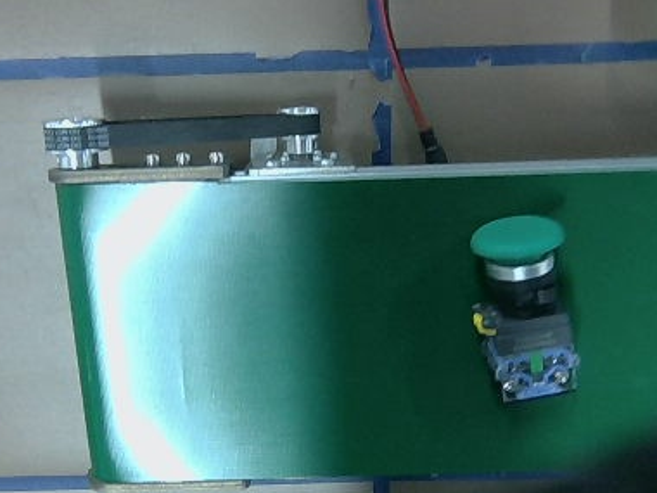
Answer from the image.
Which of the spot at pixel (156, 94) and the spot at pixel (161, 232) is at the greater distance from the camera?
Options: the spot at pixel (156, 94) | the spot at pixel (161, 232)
the spot at pixel (156, 94)
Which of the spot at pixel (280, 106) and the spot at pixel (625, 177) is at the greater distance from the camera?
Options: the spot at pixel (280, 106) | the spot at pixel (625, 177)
the spot at pixel (280, 106)
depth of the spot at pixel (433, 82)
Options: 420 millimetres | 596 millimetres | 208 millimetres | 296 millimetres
420 millimetres
